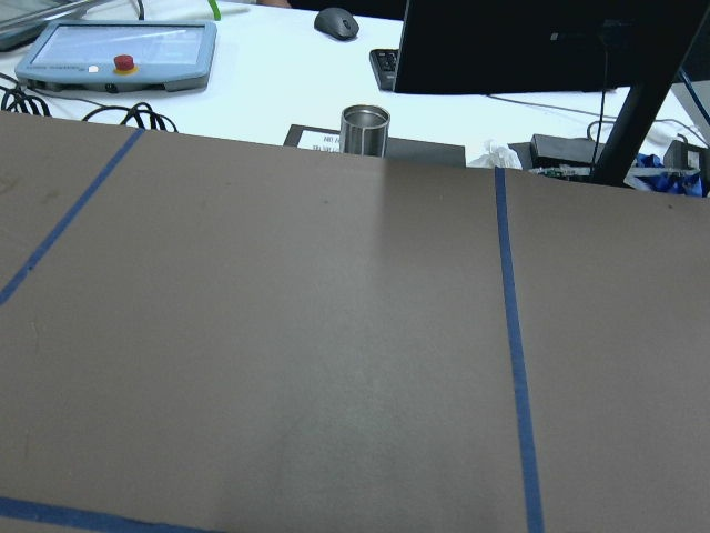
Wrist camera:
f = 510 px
1. Not the pixel distance, the real one: how far is the surface at (x=419, y=458) from the surface at (x=632, y=415)?
(A) 77 mm
(B) 327 mm
(C) 159 mm
C
2. The surface at (x=419, y=458) — depth?
(A) 329 mm
(B) 165 mm
A
3. What's the distance to the surface at (x=264, y=304) from the camera position?
(A) 836 mm
(B) 201 mm
(C) 410 mm
C
